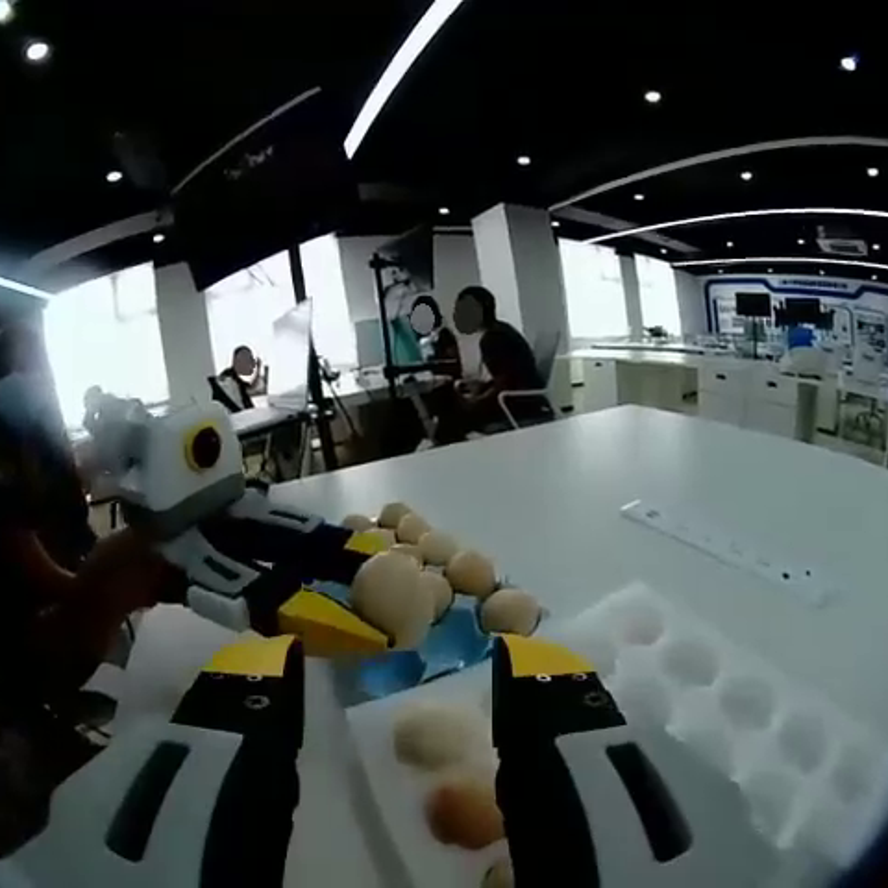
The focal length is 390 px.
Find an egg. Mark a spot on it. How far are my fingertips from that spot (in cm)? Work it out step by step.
Where the fingertips would meet: at (429, 618), depth ≈ 12.8 cm
Egg: at (470, 572), depth ≈ 29.8 cm
Ahead = object depth - fingertip depth = 29.8 - 12.8 = 17.0 cm
Right of the fingertips ≈ 4.7 cm
Down from the fingertips ≈ 3.5 cm
Straight-line distance = √(ahead² + right² + down²) = √(17.0² + 4.7² + 3.5²) = 18.0 cm
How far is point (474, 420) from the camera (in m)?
2.284
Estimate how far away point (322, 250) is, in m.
4.306
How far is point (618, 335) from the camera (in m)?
5.264
